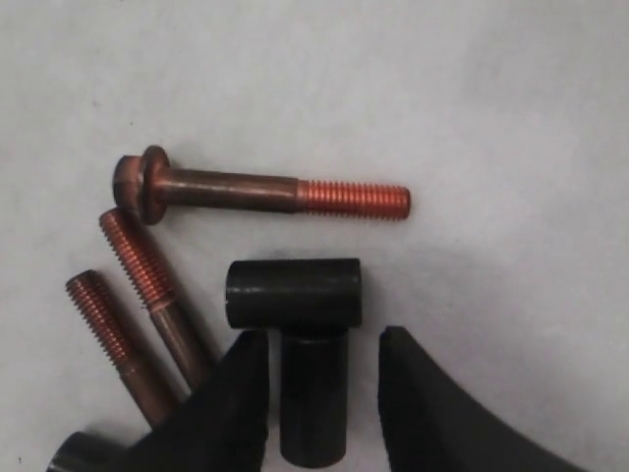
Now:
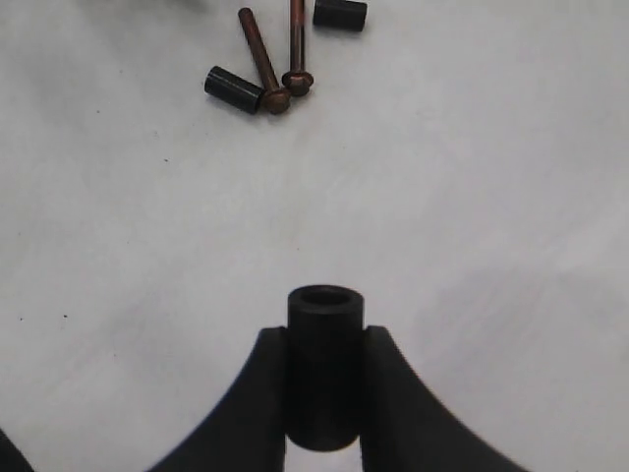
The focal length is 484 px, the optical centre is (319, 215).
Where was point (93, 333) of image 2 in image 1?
out of view
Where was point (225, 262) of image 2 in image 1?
out of view
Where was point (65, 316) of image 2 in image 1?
out of view
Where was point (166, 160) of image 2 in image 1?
out of view
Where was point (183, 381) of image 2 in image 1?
out of view
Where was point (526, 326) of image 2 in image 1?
out of view
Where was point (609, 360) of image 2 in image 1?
out of view
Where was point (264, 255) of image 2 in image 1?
out of view
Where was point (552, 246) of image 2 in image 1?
out of view
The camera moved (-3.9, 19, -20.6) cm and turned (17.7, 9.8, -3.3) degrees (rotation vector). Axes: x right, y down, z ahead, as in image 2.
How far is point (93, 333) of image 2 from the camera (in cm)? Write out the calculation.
Match in image 1: out of view, so can't triangulate
Depth by eye ≈ 27.8 cm
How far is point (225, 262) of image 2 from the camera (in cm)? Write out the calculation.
Match in image 1: out of view, so can't triangulate
Depth by eye ≈ 29.3 cm
